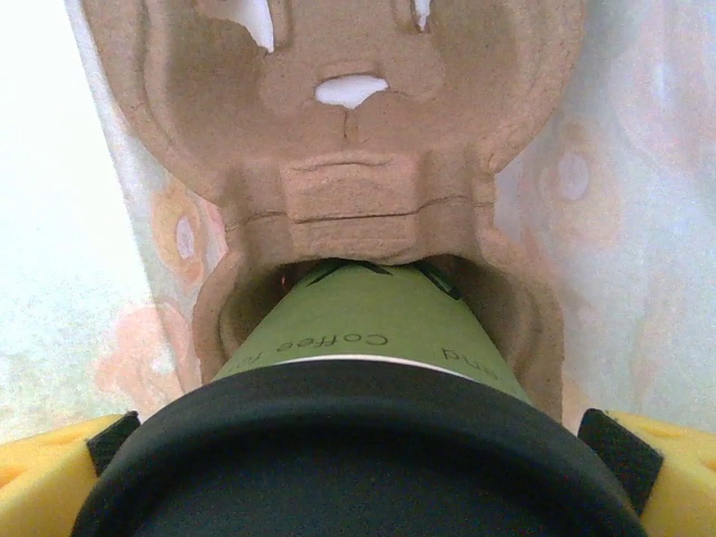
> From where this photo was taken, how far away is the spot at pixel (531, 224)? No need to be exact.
About 15 cm.
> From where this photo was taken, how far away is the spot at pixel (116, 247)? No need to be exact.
About 17 cm.
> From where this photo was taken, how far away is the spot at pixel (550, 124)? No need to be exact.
About 14 cm.
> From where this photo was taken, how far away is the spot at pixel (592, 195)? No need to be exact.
About 15 cm.
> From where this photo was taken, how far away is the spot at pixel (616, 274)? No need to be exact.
About 16 cm.
